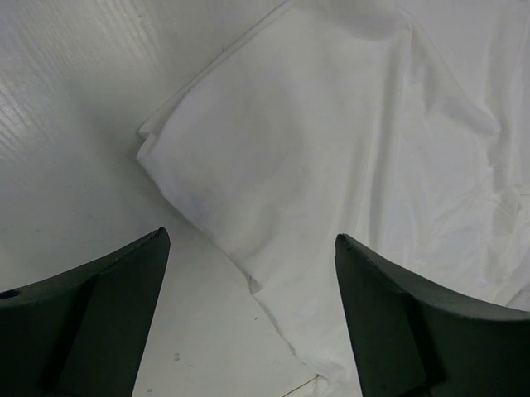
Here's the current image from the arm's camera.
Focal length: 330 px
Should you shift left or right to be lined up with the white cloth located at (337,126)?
right
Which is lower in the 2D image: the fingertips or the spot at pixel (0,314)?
the spot at pixel (0,314)
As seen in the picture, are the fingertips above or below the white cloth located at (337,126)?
below
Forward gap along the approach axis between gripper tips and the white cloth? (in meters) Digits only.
0.155
